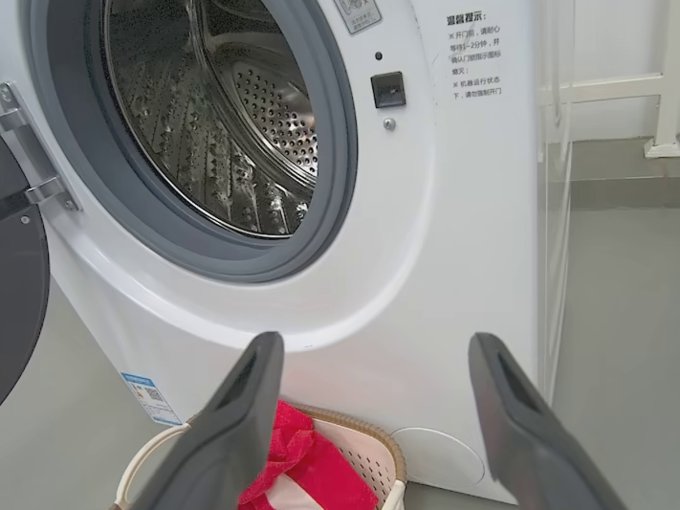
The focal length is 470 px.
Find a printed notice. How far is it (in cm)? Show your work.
Location: (473, 33)
Endpoints: (448, 55), (501, 55)
Apparent size = 501 − 448 = 53 px
Real size ≈ 3.2 cm
Depth = focal length × real size / apparent size = 470 × 3.2 / 53 = 28.4 cm
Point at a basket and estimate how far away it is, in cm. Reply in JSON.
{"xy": [363, 441], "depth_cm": 53.6}
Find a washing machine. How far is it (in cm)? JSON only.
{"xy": [193, 119], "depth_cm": 77.6}
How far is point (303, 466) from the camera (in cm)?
52.4
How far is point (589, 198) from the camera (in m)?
1.115
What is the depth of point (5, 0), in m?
0.414
